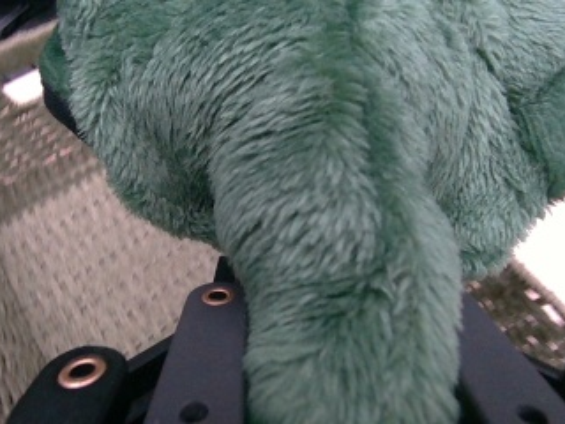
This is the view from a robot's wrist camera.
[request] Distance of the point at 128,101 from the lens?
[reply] 7.4 centimeters
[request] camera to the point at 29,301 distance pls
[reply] 29.5 centimeters
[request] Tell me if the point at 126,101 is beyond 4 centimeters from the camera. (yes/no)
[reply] yes
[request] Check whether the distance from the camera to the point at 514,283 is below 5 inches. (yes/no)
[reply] no
